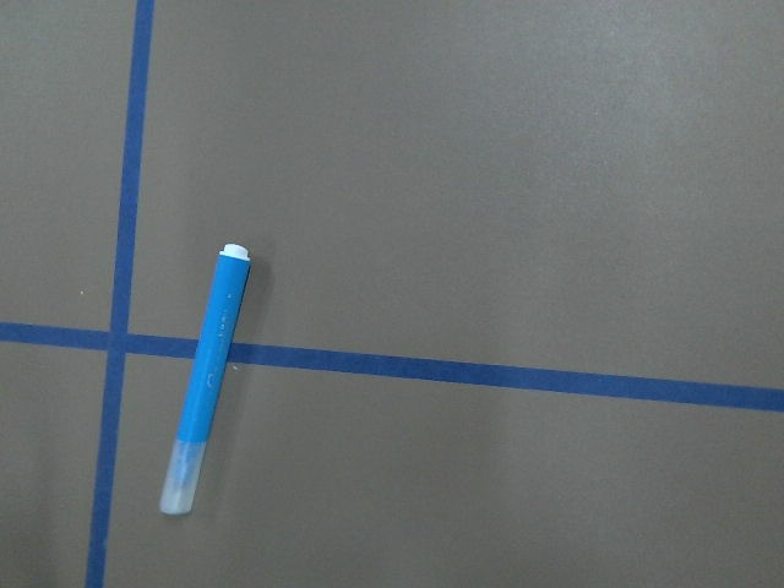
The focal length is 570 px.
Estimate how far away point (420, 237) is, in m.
0.276
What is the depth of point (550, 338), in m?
0.266
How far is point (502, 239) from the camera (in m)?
0.271
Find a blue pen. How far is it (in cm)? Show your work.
Pixel: (233, 266)
Edge pixels: (172, 514), (237, 246)
Size in pixels = sqrt((237 - 172)^2 + (514 - 246)^2) = 276 px
Physical size ≈ 13.4 cm
Depth = focal length * physical size / size in pixels = 570 * 13.4 / 276 = 27.7 cm
